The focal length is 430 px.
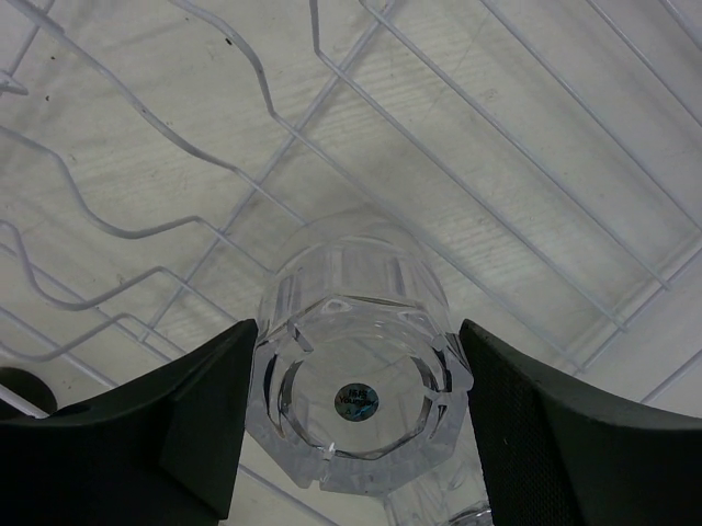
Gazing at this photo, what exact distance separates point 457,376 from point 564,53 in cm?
16.3

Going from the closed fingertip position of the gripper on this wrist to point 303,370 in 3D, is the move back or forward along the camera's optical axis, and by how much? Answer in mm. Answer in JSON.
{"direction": "back", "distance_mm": 27}

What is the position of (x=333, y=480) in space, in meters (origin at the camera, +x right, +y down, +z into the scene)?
(-0.008, 0.065, 0.133)

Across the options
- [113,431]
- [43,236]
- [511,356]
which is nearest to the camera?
[113,431]

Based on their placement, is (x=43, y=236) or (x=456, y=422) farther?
(x=43, y=236)

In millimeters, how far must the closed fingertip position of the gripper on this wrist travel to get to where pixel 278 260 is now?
90

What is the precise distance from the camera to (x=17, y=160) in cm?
21.3

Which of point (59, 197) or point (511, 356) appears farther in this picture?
point (59, 197)

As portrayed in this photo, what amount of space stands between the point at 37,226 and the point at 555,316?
280 mm

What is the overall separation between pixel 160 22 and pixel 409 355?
7.39 inches

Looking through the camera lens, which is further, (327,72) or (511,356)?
(327,72)

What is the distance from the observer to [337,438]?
130 millimetres

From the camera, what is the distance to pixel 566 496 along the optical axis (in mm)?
71

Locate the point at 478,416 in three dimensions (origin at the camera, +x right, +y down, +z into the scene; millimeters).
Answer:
(35, 44, 128)

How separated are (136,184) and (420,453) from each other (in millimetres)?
185

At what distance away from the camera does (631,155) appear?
0.678 feet

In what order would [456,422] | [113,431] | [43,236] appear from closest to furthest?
[113,431] < [456,422] < [43,236]

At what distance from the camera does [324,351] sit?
0.398 feet

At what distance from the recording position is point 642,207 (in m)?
0.22

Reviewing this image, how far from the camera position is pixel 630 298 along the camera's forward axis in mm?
232

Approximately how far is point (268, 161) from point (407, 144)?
0.226 feet

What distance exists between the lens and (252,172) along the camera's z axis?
0.704 ft

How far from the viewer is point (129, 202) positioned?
21.9cm

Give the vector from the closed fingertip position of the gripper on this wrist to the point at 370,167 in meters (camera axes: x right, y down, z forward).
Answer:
(0.007, -0.069, 0.064)

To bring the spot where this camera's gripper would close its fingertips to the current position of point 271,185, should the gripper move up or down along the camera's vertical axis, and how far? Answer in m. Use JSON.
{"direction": "up", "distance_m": 0.060}

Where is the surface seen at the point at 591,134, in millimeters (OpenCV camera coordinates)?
(113, -66, 208)

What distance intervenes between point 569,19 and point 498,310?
0.471ft
